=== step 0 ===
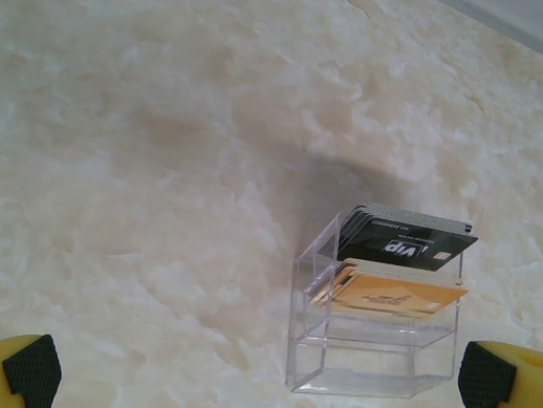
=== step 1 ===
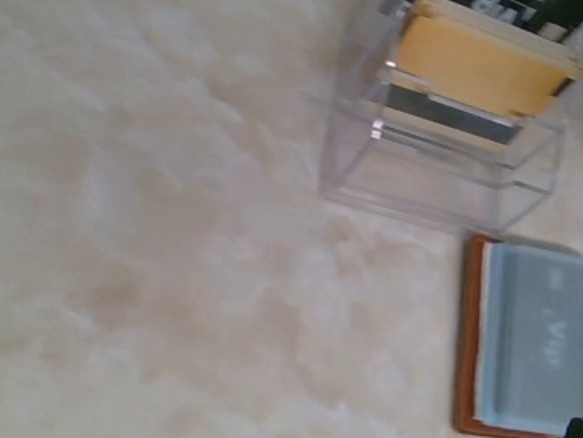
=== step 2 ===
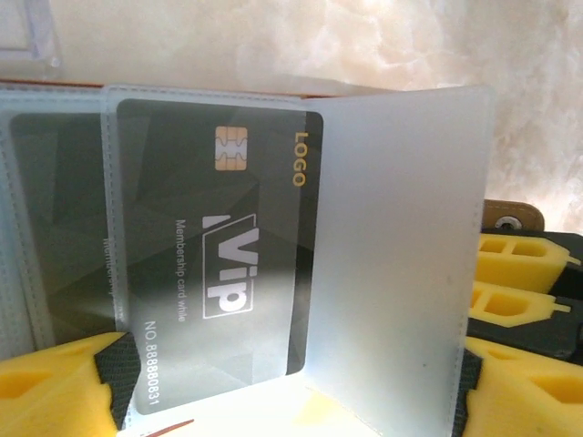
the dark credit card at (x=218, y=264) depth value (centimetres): 10
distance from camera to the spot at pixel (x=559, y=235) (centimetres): 13
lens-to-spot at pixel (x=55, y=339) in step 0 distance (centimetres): 25
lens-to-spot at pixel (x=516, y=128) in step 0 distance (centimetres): 45
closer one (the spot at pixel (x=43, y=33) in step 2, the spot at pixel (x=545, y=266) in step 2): spot at pixel (x=43, y=33) in step 2
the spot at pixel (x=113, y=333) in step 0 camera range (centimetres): 26
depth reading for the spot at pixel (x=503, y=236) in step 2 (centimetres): 14
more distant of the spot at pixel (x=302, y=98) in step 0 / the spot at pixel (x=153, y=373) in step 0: spot at pixel (x=302, y=98) in step 0
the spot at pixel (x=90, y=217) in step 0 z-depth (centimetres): 27
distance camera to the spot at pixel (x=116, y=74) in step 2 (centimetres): 9
